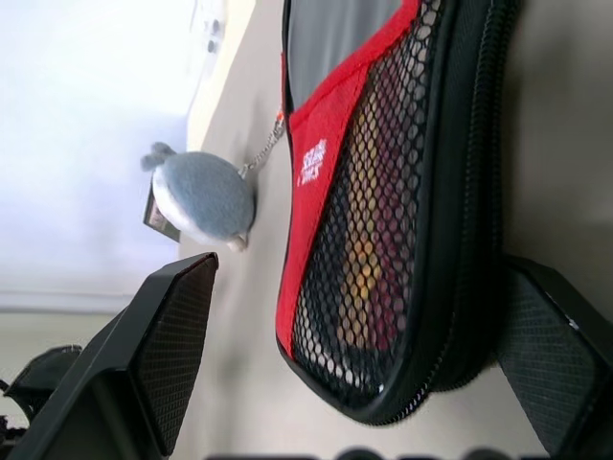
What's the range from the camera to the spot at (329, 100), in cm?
15
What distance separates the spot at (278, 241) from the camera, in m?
0.25
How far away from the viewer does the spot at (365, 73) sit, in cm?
13
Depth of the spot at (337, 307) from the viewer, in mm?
118
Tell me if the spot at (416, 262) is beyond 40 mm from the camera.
yes
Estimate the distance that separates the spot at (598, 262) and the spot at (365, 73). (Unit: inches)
3
